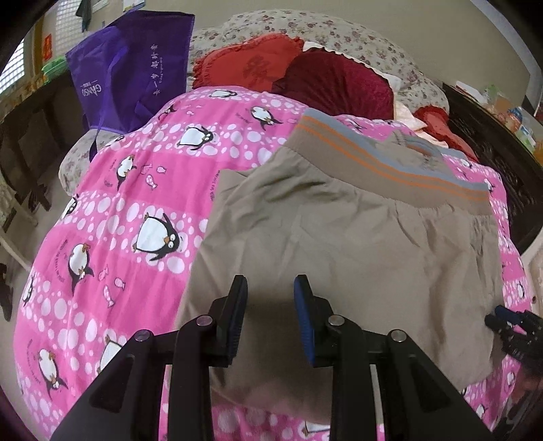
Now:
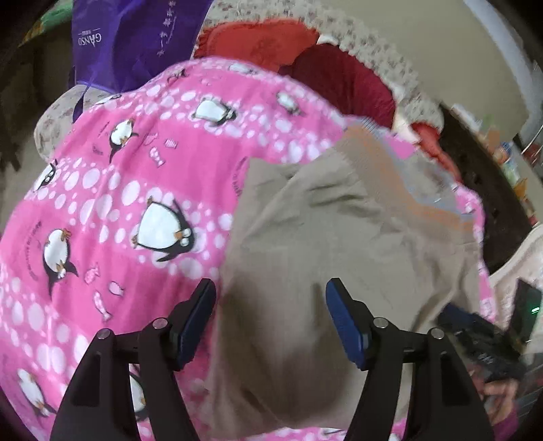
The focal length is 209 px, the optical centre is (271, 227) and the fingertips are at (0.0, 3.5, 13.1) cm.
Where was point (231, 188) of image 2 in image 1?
[209, 198]
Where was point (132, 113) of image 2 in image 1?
[132, 150]
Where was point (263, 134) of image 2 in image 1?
[236, 147]
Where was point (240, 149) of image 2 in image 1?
[215, 164]
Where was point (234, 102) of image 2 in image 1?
[212, 125]
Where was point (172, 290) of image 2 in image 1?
[160, 283]
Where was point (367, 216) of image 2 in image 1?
[336, 199]
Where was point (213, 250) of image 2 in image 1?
[193, 249]
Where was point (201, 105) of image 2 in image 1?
[185, 133]
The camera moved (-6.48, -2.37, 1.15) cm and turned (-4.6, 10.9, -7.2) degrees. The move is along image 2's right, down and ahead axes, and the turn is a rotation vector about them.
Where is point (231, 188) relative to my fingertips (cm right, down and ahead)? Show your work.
Same point in image 1: (209, 198)
Lens distortion: small
With the camera's turn undone = (209, 198) rotated by (4.6, -10.9, 7.2) degrees = (167, 167)
Parallax in x = 167 - 231 = -64 px
Pixels from centre = 167 - 271 = -104 px
Depth = (focal length * move right - pixels from centre * move ahead) / parallax = (209 * (-6.48) - (-104) * 1.15) / (-64) = (-1354.32 - (-119.6)) / (-64) = -1234.72 / (-64) = 19.3 cm
Right of the camera = (x - centre x) * depth / focal length = (231 - 271) * 19.3 / 209 = -3.7 cm
Down from the camera = (y - centre y) * depth / focal length = (188 - 227) * 19.3 / 209 = -3.6 cm
Offset = (right, down, depth) - fingertips = (-3.7, -3.6, 19.3) - (0.0, 3.5, 13.1) = (-3.7, -7.1, 6.2) cm
Between the fingers? no
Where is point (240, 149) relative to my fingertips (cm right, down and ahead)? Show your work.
Same point in image 1: (215, 164)
Lens distortion: small
With the camera's turn undone = (215, 164) rotated by (4.6, -10.9, 7.2) degrees = (178, 130)
Parallax in x = 178 - 240 = -62 px
Pixels from centre = 178 - 271 = -93 px
Depth = (focal length * move right - pixels from centre * move ahead) / parallax = (209 * (-6.48) - (-93) * 1.15) / (-62) = (-1354.32 - (-106.95)) / (-62) = -1247.37 / (-62) = 20.1 cm
Right of the camera ~ -3.2 cm
Down from the camera ~ -7.9 cm
Offset = (right, down, depth) - fingertips = (-3.2, -7.9, 20.1) - (0.0, 3.5, 13.1) = (-3.2, -11.4, 7.0) cm
Between the fingers? no
